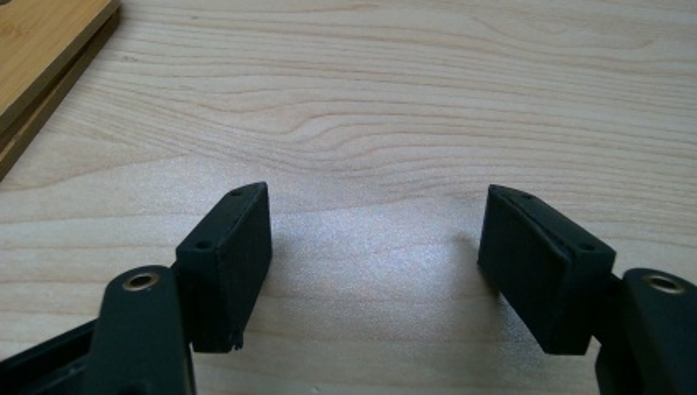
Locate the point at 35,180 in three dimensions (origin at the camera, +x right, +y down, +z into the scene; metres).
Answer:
(-0.104, -0.006, 0.118)

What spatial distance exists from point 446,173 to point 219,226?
0.078m

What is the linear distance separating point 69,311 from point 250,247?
0.063m

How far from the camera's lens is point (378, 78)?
14.1cm

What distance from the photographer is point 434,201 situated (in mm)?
115

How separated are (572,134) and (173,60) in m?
0.157

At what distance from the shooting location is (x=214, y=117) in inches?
5.14

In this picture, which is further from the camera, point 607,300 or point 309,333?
point 309,333

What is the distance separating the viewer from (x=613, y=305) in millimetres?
63

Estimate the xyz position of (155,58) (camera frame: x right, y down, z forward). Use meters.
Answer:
(-0.079, -0.057, 0.145)

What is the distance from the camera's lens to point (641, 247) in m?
0.109

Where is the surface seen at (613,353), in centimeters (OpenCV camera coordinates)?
(4.6, 2.7, 6.2)

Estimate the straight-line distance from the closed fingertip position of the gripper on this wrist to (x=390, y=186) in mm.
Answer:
12

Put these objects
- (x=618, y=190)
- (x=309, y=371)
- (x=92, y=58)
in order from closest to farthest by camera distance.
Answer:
(x=309, y=371) → (x=618, y=190) → (x=92, y=58)

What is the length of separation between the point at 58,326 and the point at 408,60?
0.480 ft

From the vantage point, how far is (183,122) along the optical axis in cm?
12.9

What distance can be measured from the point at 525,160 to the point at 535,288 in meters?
0.064

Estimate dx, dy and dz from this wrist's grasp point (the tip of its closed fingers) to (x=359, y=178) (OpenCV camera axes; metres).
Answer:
(-0.005, -0.013, 0.007)

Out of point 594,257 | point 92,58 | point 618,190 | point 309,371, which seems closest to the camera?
point 594,257

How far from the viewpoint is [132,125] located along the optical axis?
0.422ft

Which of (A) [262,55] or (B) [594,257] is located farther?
(A) [262,55]

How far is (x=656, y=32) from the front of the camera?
0.156 metres

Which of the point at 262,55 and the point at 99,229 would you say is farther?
the point at 262,55

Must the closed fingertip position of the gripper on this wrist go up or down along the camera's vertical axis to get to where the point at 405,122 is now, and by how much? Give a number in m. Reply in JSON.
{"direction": "up", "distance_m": 0.034}

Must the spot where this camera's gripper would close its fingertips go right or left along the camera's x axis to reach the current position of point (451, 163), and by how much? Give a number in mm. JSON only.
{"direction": "right", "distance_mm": 26}

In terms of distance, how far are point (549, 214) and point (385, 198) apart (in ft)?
0.166

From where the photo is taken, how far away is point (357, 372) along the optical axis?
0.092 meters
